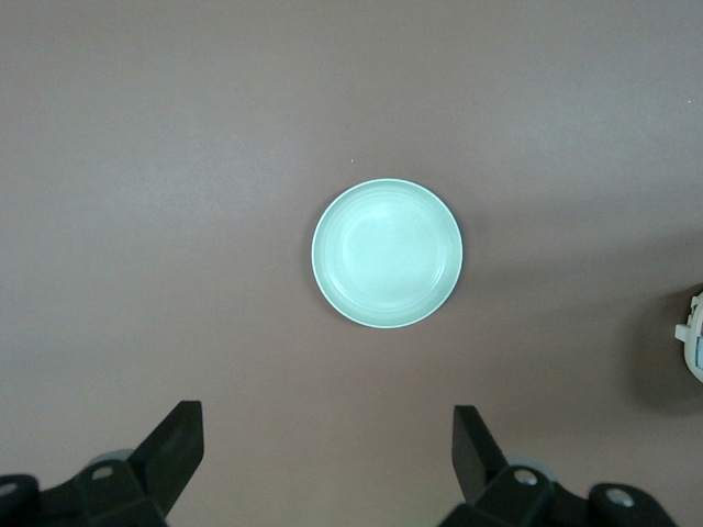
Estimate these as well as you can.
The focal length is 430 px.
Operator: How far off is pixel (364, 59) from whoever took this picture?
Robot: 0.508 meters
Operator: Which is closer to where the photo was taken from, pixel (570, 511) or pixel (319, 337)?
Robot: pixel (570, 511)
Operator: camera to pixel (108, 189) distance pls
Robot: 0.538 meters
